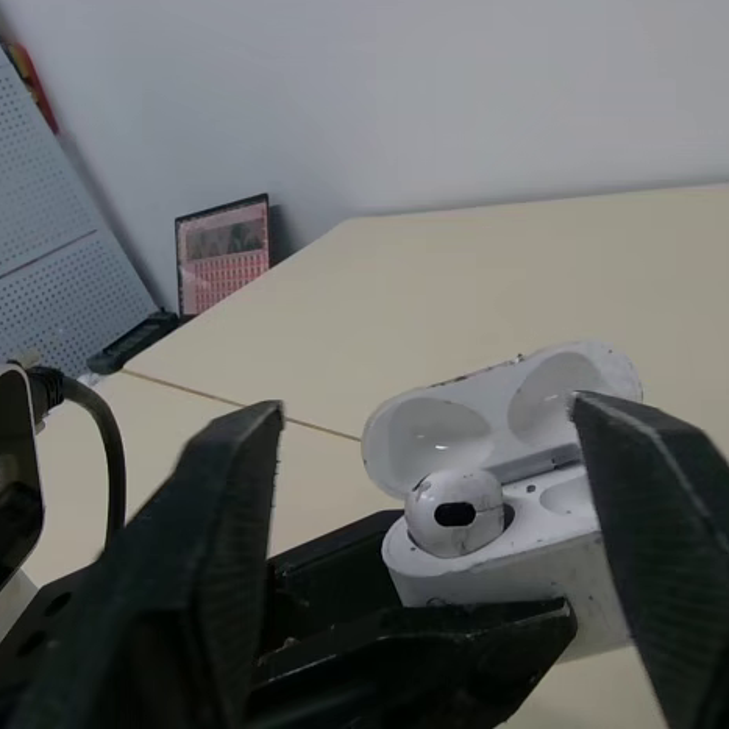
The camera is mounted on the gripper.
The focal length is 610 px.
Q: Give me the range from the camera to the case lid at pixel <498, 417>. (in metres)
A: Roughly 0.107 m from the viewpoint.
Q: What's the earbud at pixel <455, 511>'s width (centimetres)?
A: 1.6 cm wide.
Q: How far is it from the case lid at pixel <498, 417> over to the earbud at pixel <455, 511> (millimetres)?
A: I'd say 19 mm.
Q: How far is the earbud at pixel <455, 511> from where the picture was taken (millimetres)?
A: That's 98 mm.
